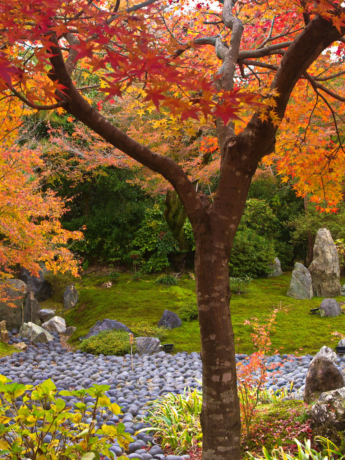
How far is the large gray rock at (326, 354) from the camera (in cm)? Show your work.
Endpoints: (313, 356), (337, 360)
Actual size ≈ 31.3 cm
Size in pixels = sqrt((337 - 313)^2 + (360 - 356)^2) = 24 px
Focal length ≈ 400 px
Depth = focal length * actual size / size in pixels = 400 * 31.3 / 24 = 521.7 cm
